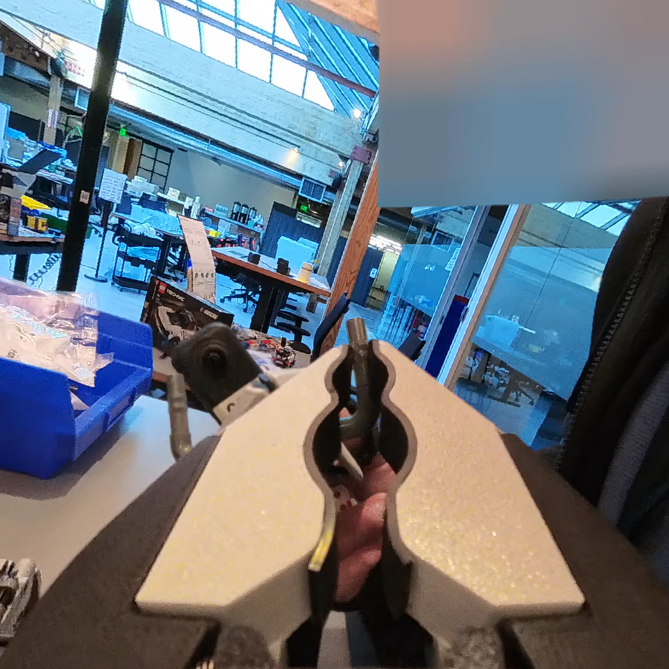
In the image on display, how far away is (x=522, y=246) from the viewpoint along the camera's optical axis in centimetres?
437.8

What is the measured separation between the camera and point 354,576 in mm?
217

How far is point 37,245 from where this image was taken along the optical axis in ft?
10.464

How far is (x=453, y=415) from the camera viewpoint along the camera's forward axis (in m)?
0.097

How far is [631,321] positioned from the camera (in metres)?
0.269

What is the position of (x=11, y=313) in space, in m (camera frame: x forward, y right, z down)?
(0.453, -0.297, -0.011)

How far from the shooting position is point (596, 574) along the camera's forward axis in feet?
0.197

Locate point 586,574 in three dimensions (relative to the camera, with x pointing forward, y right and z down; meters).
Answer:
(0.060, 0.038, 0.036)

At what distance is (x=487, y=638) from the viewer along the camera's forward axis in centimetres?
5.2

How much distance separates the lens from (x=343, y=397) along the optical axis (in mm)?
125

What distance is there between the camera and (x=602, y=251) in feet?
12.838

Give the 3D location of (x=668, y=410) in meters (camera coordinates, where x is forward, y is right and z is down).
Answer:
(0.233, 0.186, 0.044)
